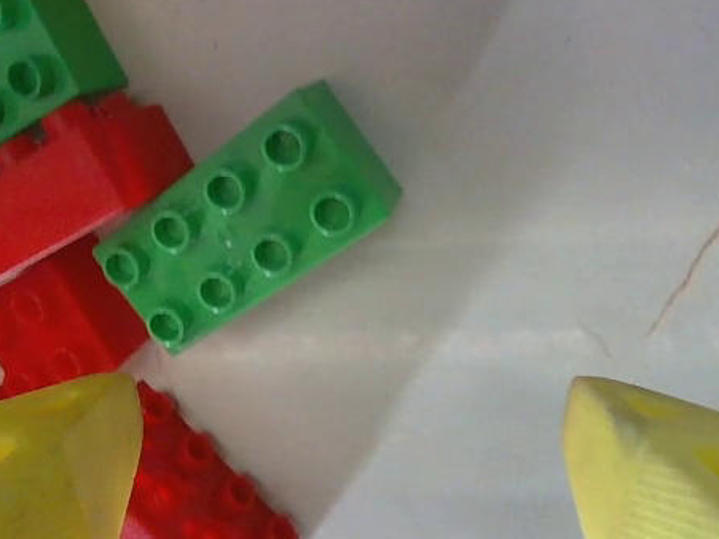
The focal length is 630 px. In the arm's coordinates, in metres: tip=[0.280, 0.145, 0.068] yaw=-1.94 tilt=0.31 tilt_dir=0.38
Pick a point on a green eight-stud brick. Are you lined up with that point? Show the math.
Green eight-stud brick: pixel (244, 217)
Going straight down, the gripper lands at: (403, 270)
Error right in the picture ≈ -0.031 m
Error up in the picture ≈ 0.016 m
Picture right, in the arm's axes = (cos(yaw), sin(yaw)) = (cos(-1.94), sin(-1.94)) = (-0.361, -0.933)
Picture up, in the arm's axes = (-sin(yaw), cos(yaw)) = (0.933, -0.361)
Move = error right × picture right + error up × picture up = -0.031 × (-0.361, -0.933) + 0.016 × (0.933, -0.361) = (0.026, 0.023) m
Target = tip + move = (0.280, 0.145) + (0.026, 0.023) = (0.306, 0.168) m
Length of the move = √(0.026² + 0.023²) = 0.035 m
Lined up (within 0.02 m)? 0.035 ≥ 0.02, so no
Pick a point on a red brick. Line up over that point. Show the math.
Red brick: pixel (196, 501)
Going straight down, the gripper lands at: (403, 270)
Error right in the picture ≈ -0.048 m
Error up in the picture ≈ -0.061 m
Picture right, in the arm's axes = (cos(yaw), sin(yaw)) = (cos(-1.94), sin(-1.94)) = (-0.361, -0.933)
Picture up, in the arm's axes = (-sin(yaw), cos(yaw)) = (0.933, -0.361)
Move = error right × picture right + error up × picture up = -0.048 × (-0.361, -0.933) + (-0.061) × (0.933, -0.361) = (-0.040, 0.067) m
Target = tip + move = (0.280, 0.145) + (-0.040, 0.067) = (0.240, 0.212) m
Length of the move = √((-0.040)² + 0.067²) = 0.078 m
Lined up already (within 0.02 m)? 0.078 ≥ 0.02, so no
